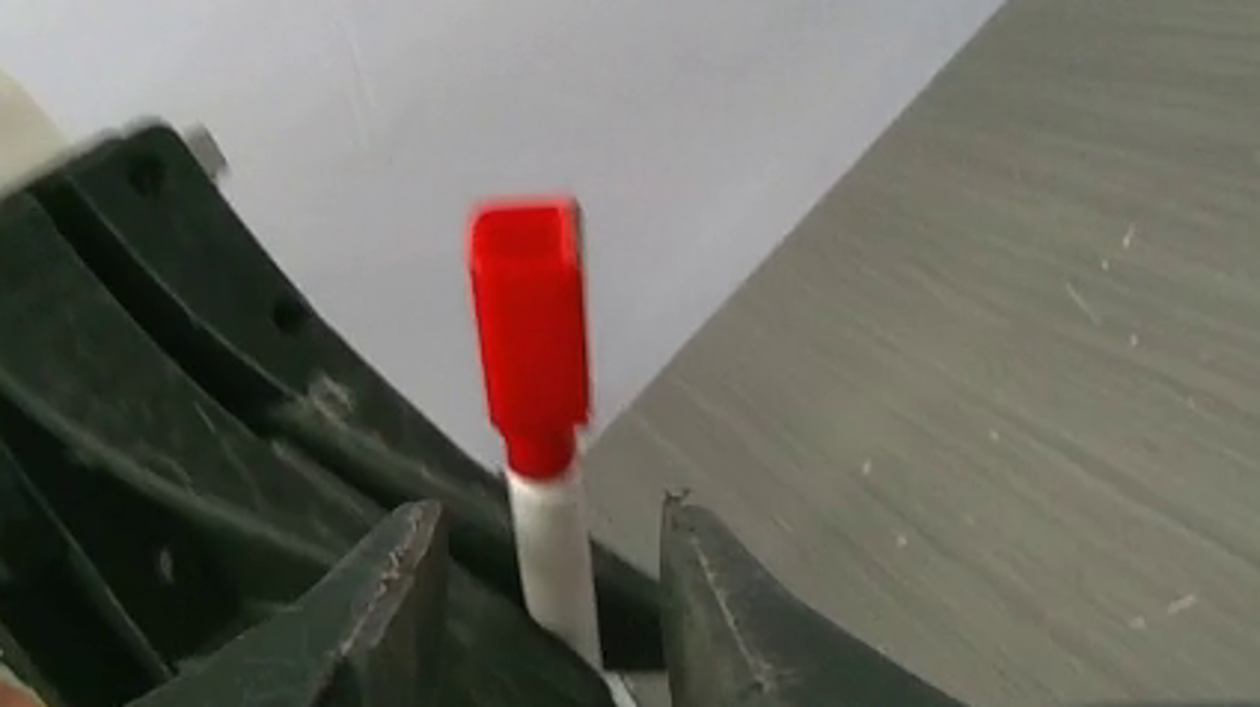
What gripper opening do I need for the red cap, in inches? Answer in JSON.
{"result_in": 0.4}
Can you tell how far the red cap is from the camera, in inches? Answer in JSON.
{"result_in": 4.8}
